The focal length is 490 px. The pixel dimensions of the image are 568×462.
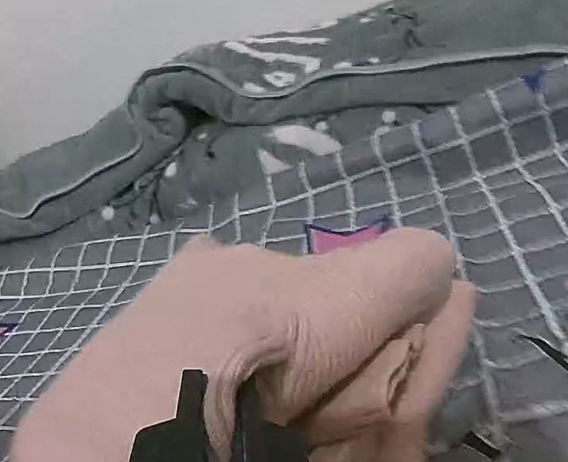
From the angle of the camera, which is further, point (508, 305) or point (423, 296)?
point (508, 305)

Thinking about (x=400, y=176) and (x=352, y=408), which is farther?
(x=400, y=176)

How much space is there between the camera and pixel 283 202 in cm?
52.3

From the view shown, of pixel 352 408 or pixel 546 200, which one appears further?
pixel 546 200

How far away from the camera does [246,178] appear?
1.811 ft

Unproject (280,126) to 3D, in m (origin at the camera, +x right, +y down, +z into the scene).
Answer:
(-0.002, -0.118, 0.551)

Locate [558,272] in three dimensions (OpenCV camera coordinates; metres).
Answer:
(0.168, 0.022, 0.266)

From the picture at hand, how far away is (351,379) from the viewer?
5.07 inches

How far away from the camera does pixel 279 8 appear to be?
0.85 metres

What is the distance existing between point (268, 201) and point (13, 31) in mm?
910

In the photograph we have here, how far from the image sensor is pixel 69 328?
0.46 m

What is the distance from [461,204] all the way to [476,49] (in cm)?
18.4

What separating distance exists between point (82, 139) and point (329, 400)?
0.71 meters

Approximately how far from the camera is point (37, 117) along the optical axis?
109.7cm

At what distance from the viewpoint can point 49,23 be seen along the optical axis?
3.203 ft

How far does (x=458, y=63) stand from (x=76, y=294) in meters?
0.49

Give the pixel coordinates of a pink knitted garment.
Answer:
(290, 331)

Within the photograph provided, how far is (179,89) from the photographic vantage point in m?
0.58
